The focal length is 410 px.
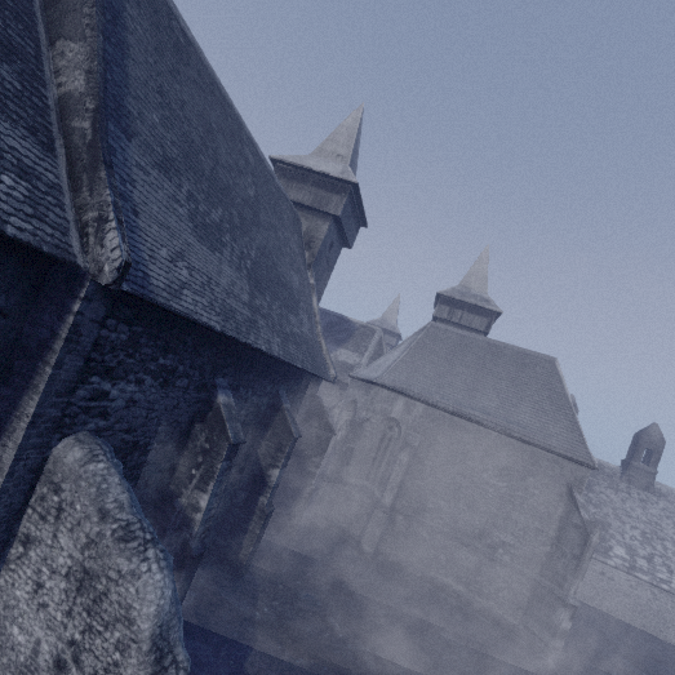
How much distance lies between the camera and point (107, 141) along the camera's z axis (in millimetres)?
5921

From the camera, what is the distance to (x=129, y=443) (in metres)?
7.20

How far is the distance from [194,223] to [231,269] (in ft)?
5.56

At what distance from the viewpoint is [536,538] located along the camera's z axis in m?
17.2

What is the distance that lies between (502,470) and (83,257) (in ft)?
59.6

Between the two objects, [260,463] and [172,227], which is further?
[260,463]

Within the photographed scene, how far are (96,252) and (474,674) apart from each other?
15654 millimetres

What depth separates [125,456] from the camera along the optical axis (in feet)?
23.7

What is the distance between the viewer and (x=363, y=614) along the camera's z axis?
13.4m

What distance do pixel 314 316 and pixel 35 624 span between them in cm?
1433

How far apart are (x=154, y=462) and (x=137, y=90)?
6.88 metres

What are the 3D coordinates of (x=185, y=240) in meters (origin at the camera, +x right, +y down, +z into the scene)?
(-2.92, -1.83, 7.91)

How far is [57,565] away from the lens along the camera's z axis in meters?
5.22

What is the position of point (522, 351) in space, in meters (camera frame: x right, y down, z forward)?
(9.69, 0.80, 22.15)

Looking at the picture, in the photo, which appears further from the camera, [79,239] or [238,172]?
[238,172]

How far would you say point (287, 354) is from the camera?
1214 cm

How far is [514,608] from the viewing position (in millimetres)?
16784

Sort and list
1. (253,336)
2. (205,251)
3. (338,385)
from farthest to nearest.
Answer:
(338,385), (253,336), (205,251)

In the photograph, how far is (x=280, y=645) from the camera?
33.5 ft

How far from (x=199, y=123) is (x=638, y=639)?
32214 millimetres

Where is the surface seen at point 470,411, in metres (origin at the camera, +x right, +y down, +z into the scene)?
(6.22, 3.50, 19.49)

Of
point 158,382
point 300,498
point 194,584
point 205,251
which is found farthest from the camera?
point 300,498

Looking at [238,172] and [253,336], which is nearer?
[253,336]
